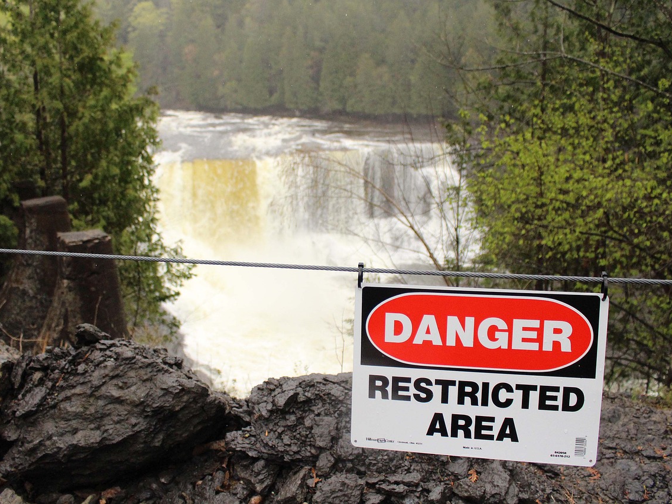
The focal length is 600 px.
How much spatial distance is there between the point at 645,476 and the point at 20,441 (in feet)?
9.52

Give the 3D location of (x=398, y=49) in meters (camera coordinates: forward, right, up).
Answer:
(23.02, 2.38, 7.71)

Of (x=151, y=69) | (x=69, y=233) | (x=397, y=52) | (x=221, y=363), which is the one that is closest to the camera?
(x=69, y=233)

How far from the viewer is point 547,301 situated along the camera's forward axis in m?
2.06

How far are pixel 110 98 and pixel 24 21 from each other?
1.56 metres

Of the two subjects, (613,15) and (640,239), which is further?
(613,15)

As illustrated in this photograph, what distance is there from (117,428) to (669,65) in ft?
29.1

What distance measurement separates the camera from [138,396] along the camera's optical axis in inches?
112

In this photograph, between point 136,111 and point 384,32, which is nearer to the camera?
point 136,111

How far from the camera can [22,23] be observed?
884 centimetres

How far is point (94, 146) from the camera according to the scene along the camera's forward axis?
9.62 meters

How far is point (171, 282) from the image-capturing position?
1193 cm

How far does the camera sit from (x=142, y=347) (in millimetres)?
3045

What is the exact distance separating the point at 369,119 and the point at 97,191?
15889 millimetres

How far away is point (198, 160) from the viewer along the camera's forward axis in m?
18.6

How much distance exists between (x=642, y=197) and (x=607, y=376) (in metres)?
3.03

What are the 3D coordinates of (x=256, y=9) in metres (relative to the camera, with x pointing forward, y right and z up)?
(30.25, -4.00, 12.17)

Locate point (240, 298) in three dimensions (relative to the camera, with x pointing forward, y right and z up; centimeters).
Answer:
(1580, -251, -121)

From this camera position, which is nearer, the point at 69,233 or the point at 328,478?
the point at 328,478

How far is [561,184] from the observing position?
7417mm

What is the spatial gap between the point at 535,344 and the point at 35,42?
904 centimetres

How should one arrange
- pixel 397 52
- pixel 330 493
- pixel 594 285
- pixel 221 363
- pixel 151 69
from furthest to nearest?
pixel 151 69 → pixel 397 52 → pixel 221 363 → pixel 594 285 → pixel 330 493

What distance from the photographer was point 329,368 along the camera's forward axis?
38.7 feet
